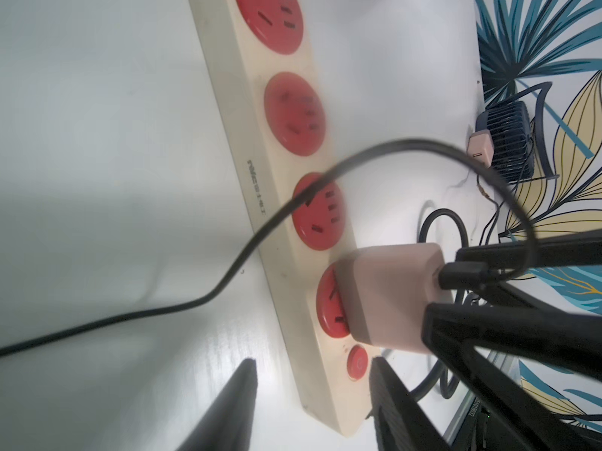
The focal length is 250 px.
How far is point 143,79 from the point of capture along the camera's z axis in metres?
0.105

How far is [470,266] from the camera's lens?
3.86 inches

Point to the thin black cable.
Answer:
(412, 143)

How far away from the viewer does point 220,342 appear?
117 millimetres

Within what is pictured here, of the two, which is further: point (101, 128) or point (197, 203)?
point (197, 203)

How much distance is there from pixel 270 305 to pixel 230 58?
4.35 inches

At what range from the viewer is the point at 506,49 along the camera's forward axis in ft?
1.640

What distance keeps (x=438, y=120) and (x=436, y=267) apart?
0.290 meters

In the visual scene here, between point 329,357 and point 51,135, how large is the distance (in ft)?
0.448

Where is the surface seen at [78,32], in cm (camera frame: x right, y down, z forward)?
(-7.9, -6.4, 9.2)

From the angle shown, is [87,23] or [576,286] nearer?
[87,23]

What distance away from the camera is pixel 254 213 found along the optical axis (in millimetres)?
126

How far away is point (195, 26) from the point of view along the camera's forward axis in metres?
0.118

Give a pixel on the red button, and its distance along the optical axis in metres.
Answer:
(357,363), 0.135 metres

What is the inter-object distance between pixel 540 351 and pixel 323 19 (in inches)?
8.32

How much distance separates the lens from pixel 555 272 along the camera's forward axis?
1.559ft

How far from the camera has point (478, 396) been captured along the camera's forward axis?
0.072 m

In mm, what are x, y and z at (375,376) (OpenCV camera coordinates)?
(26, 49, 87)

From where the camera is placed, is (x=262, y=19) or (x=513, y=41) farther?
(x=513, y=41)
